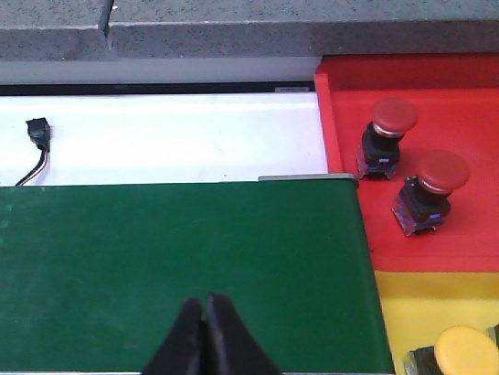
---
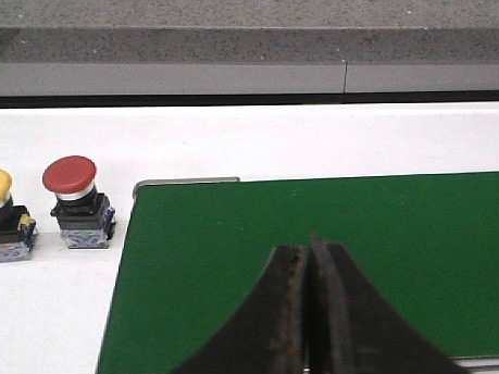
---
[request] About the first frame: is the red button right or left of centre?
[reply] Right.
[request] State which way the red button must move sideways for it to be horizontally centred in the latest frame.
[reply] Right.
